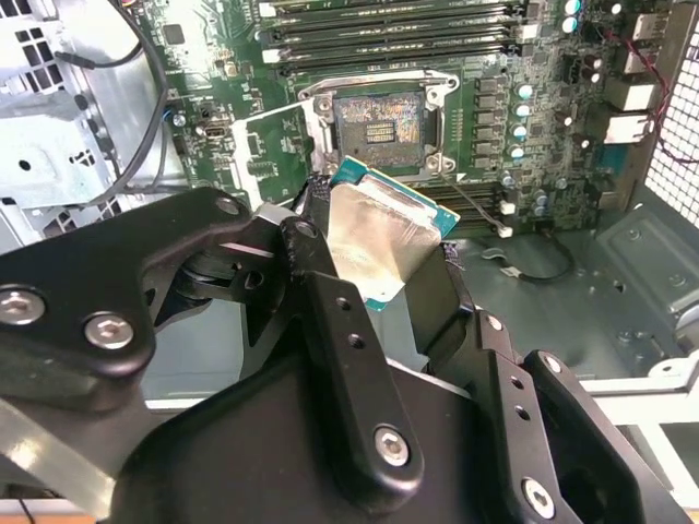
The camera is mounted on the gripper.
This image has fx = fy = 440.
**Question:** i need the depth for pixel (464, 498)
(in centimetres) Round it. Reply in plain English.
**Answer:** Maybe 7 cm.

**Question:** Say whether pixel (485, 170) sits closer to the lens than pixel (139, 358) does.
**Answer:** no

**Question:** At what distance from the camera does pixel (167, 157) appear? (in centimetres) Round it. Reply in plain English.
**Answer:** Maybe 32 cm.

**Question:** nearer the camera? pixel (452, 84) or pixel (607, 372)
Reply in plain English.
**Answer:** Looks like pixel (607, 372).

**Question:** Is it more than 37 cm from the camera to pixel (45, 54)?
**Answer:** no

**Question:** Distance from pixel (45, 54) to pixel (464, 498)? (in centimetres) Round it. Reply in plain English.
**Answer:** 33 cm or so.

